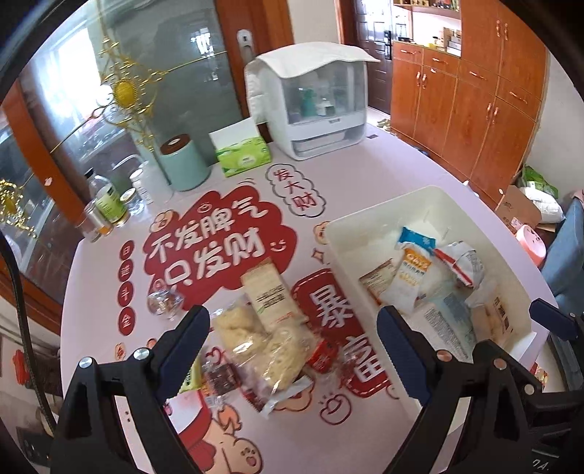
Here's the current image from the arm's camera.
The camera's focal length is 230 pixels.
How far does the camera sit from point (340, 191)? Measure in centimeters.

Depth: 47.0 centimeters.

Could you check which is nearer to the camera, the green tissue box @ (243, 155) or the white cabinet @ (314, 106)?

The white cabinet.

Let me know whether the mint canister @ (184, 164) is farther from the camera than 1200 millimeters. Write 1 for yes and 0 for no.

0

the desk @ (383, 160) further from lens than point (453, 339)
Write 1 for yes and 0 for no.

1

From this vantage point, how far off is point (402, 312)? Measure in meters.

About 0.268 meters.

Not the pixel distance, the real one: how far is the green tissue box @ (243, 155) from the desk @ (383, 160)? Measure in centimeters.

36.4 centimeters or so.

